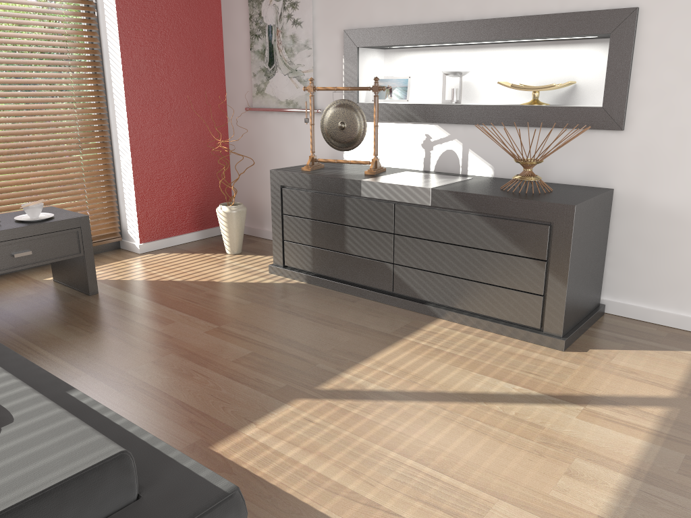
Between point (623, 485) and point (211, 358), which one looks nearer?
point (623, 485)

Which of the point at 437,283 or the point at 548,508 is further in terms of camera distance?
the point at 437,283

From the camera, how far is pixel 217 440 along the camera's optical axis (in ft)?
6.08

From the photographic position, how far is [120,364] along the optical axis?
2.36 m

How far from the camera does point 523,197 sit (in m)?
2.49

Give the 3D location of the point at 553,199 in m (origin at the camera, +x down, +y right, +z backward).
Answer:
(-0.24, 0.85, -2.45)

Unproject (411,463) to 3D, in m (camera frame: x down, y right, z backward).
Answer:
(0.59, 0.19, -1.73)

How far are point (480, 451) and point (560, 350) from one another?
856 mm

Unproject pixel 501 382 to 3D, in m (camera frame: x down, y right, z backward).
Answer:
(0.46, 0.57, -2.21)

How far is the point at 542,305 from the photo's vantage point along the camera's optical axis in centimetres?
251

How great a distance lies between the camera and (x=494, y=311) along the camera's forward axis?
8.68 feet

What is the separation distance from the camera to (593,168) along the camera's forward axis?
9.15 feet

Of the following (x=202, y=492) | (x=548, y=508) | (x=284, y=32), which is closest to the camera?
(x=202, y=492)

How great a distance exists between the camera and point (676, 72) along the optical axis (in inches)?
98.3

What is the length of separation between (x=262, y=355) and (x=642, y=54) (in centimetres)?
205

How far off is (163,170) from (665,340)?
10.1ft

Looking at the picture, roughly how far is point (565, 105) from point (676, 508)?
6.45 feet

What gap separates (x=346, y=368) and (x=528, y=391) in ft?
2.22

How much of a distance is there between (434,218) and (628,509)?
1490mm

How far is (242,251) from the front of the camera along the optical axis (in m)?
3.99

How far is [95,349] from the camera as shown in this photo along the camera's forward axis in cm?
250

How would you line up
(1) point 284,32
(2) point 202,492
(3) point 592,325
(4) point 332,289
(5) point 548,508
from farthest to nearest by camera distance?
(1) point 284,32 > (4) point 332,289 > (3) point 592,325 > (5) point 548,508 > (2) point 202,492
